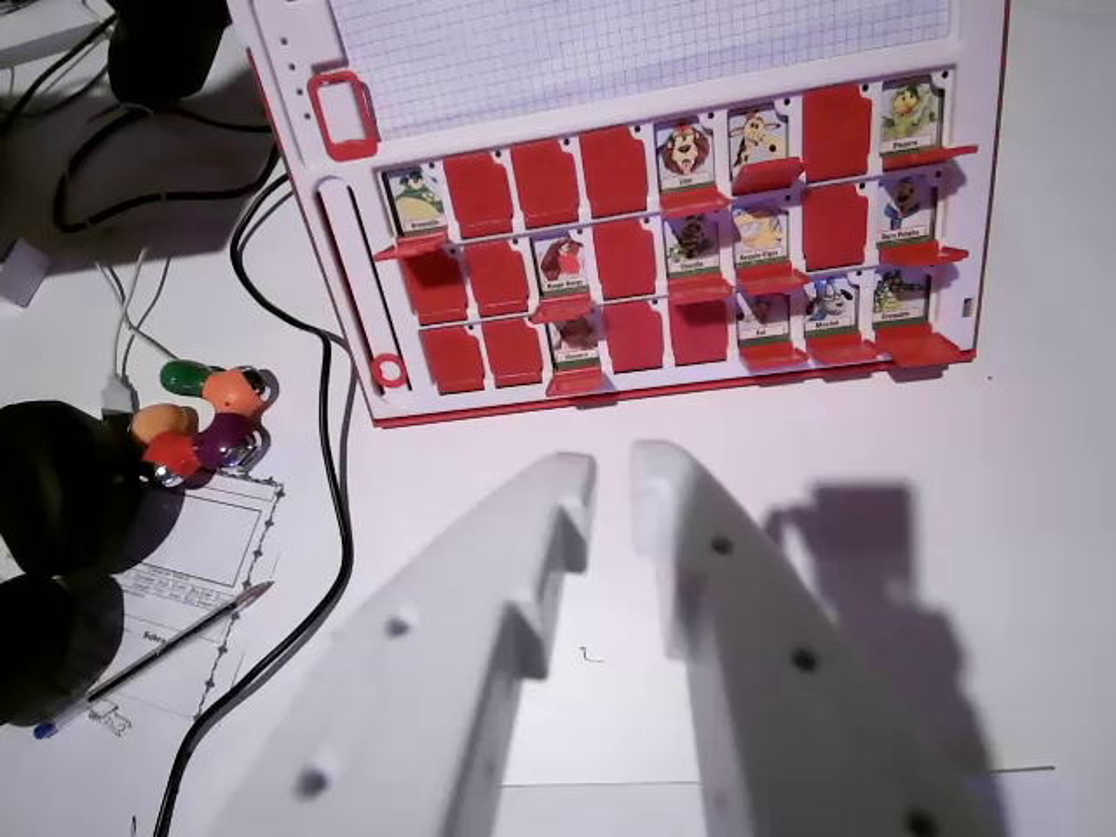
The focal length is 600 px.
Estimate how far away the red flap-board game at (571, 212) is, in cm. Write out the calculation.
True size ≈ 30.6 cm
Opposite edges: (306, 212), (987, 212)
Size in pixels = 987 - 306 = 681 px
Distance from the camera = focal length × true size / size in pixels = 600 × 30.6 / 681 = 27.0 cm
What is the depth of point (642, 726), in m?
0.27
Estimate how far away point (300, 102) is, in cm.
26.5
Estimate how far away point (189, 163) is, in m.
0.45
